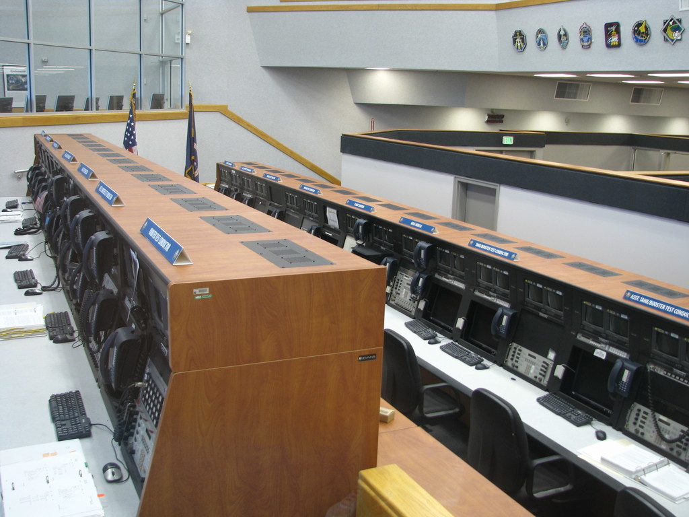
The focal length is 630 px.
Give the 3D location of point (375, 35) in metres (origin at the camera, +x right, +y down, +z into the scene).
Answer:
(0.54, -3.97, 11.28)

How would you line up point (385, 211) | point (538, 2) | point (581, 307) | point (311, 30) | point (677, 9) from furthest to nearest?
point (311, 30)
point (538, 2)
point (677, 9)
point (385, 211)
point (581, 307)

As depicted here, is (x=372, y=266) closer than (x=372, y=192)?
Yes

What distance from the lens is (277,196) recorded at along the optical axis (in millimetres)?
7469

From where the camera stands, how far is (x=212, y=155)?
12547 millimetres

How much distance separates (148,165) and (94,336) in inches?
92.6

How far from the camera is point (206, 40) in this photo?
477 inches

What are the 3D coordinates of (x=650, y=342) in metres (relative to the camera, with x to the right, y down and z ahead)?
(1.54, 0.42, 3.19)

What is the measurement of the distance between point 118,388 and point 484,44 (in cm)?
947

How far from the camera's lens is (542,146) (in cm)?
1140

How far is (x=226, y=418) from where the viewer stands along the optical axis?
5.87ft

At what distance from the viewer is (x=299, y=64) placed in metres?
12.3

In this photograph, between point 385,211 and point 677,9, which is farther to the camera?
point 677,9

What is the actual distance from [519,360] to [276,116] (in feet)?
33.4

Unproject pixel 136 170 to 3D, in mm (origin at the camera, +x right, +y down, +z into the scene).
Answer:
(-1422, -601, 4344)

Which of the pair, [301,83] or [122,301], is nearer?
[122,301]

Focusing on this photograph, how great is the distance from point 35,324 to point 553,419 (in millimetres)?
2800

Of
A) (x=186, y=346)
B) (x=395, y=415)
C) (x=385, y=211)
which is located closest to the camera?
(x=186, y=346)

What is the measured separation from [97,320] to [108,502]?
0.83 meters

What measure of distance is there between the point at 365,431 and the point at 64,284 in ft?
9.19

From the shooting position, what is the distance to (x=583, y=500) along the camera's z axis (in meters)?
3.19

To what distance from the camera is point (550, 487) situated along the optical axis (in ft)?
10.3

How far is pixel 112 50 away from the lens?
1033 centimetres
